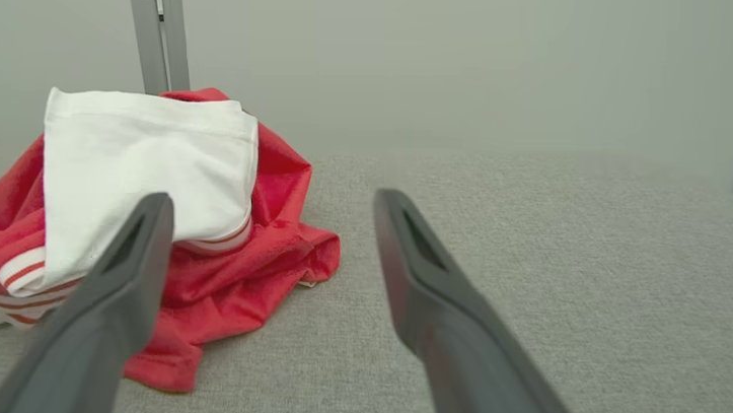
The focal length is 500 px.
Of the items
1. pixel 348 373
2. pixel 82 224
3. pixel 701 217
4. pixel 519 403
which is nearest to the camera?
pixel 519 403

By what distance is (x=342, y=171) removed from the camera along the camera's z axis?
1.438 feet

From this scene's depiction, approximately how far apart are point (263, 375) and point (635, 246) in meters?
0.273

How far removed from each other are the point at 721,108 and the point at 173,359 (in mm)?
945

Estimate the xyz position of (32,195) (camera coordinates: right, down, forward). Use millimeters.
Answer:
(-171, -4, 230)

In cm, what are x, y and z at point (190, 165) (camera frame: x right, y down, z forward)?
(-9.2, -2.1, 25.1)

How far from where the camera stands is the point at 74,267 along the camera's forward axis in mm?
190

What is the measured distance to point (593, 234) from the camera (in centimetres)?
39.3

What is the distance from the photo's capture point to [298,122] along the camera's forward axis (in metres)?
0.806

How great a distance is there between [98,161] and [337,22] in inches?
22.62

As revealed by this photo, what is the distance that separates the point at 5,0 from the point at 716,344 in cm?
87.7

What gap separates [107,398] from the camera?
7.0 cm

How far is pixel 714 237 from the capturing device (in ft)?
1.357

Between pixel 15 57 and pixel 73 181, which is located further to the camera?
pixel 15 57

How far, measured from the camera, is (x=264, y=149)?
12.72 inches

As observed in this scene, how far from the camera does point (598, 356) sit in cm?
29.1

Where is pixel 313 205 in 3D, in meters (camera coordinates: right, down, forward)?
(-0.040, 0.000, 0.385)

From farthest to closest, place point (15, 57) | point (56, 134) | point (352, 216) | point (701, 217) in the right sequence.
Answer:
1. point (15, 57)
2. point (701, 217)
3. point (352, 216)
4. point (56, 134)

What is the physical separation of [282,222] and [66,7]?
2.041ft

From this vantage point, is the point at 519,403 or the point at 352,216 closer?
the point at 519,403

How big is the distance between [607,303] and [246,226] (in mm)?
214

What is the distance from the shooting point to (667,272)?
14.31 inches

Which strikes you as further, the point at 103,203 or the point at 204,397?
the point at 204,397
